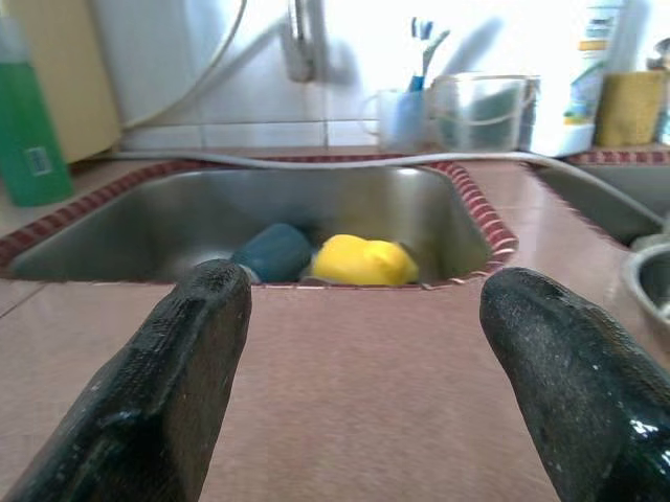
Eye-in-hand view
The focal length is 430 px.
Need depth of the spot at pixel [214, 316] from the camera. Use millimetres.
76 millimeters
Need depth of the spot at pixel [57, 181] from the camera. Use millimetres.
429 millimeters
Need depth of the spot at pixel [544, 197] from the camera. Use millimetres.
394 millimeters
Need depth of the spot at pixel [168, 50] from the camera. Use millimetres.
586 millimeters
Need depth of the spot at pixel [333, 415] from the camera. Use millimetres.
167 millimeters
